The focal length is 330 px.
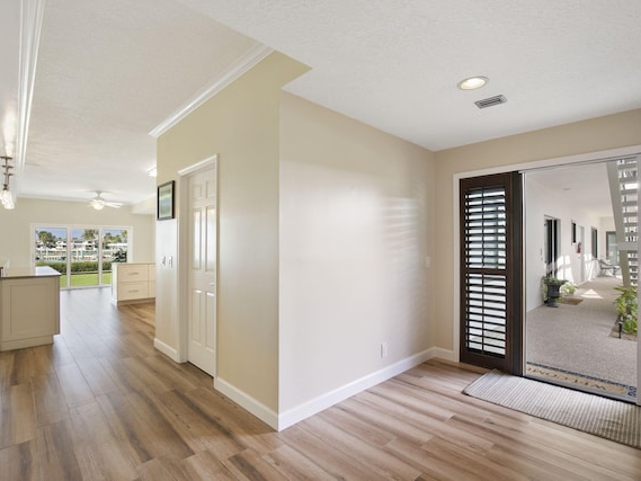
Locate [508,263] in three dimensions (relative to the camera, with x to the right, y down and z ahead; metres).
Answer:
(1.87, 0.23, 3.35)

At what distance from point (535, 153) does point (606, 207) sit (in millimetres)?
7538

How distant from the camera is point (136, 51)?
2.33 m

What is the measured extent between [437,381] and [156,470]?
2.44 meters

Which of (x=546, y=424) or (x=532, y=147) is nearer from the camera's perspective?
(x=546, y=424)

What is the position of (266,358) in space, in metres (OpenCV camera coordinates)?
(-0.40, 0.86, 2.37)

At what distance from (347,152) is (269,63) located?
3.00 ft

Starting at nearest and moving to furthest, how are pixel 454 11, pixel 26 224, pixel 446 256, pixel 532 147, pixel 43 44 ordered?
pixel 454 11
pixel 43 44
pixel 532 147
pixel 446 256
pixel 26 224

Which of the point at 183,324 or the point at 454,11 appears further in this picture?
the point at 183,324

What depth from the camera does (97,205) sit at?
760 cm

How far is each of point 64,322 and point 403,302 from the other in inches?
221

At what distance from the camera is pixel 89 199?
30.9 ft

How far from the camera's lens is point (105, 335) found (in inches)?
184

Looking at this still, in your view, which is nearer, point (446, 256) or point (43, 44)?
point (43, 44)

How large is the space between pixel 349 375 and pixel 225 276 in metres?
1.35

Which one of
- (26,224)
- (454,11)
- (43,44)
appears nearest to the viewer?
(454,11)

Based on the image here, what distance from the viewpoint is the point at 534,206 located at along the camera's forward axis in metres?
6.19

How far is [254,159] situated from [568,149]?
2771 millimetres

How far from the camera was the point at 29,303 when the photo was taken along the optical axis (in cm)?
417

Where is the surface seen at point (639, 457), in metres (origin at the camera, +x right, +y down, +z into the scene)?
(1.93, 1.32, 2.07)

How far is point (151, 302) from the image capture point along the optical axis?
7.43 meters

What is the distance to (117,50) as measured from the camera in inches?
90.6

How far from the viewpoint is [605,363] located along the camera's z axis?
3.71 m
